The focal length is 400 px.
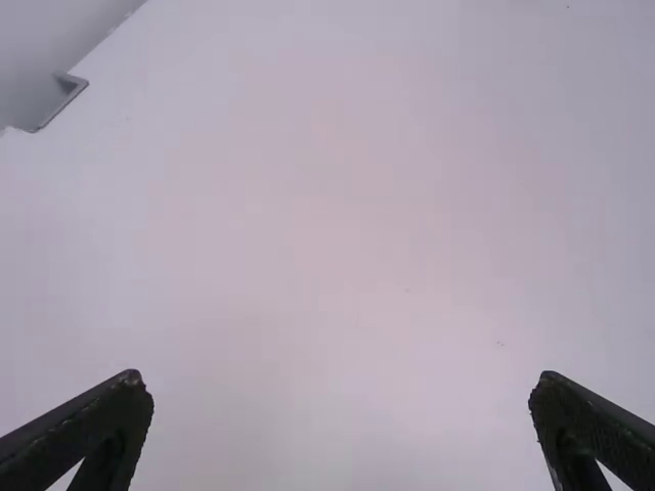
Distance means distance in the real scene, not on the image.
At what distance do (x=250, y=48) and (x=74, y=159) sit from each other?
0.557ft

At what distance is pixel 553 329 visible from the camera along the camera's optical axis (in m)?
0.212

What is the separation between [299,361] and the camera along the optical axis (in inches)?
8.36

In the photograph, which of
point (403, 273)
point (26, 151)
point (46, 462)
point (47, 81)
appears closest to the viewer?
point (46, 462)

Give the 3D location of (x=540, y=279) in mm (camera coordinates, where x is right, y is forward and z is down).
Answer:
(116, 225, 17)

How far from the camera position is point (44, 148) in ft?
1.000

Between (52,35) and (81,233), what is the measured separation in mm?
217

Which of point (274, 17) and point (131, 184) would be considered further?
point (274, 17)

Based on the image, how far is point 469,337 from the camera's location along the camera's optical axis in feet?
0.698

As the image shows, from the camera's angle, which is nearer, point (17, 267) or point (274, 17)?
point (17, 267)

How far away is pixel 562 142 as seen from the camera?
27.2cm

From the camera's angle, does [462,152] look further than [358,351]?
Yes

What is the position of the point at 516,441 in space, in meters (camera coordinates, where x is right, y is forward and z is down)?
(0.085, 0.187, 0.091)

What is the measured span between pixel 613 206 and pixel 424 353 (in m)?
0.154

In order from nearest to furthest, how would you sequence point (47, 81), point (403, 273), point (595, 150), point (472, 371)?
point (472, 371), point (403, 273), point (595, 150), point (47, 81)

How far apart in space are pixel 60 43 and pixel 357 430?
0.414 meters

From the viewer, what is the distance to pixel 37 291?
0.244 metres

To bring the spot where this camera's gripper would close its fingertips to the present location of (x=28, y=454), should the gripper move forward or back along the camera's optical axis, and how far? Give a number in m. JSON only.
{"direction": "back", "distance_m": 0.035}

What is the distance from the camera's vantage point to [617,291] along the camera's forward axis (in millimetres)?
219

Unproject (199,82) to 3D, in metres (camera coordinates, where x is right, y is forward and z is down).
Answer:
(-0.114, 0.330, -0.139)

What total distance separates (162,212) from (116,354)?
95 millimetres

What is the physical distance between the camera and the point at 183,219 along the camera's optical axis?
0.262 meters

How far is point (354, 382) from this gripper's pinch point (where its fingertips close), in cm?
11.6

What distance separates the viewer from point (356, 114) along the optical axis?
0.298 metres

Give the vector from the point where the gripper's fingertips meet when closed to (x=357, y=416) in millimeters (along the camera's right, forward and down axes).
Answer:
(10, 102, 48)

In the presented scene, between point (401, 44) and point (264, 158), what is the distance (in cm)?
16.0

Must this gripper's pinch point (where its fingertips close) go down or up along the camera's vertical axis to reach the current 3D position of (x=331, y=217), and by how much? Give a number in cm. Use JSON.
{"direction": "up", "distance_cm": 5.5}
